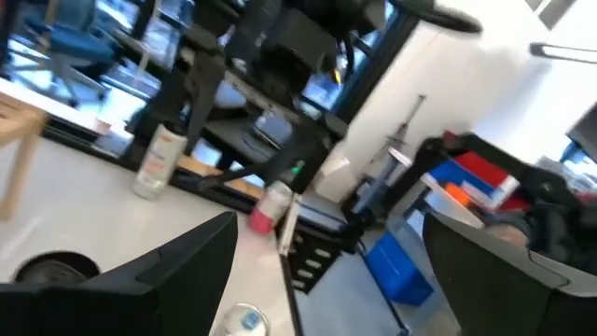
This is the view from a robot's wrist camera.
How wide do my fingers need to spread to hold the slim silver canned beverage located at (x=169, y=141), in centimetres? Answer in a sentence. From the image, the width of the slim silver canned beverage located at (x=169, y=141) is estimated at 5.8 centimeters.
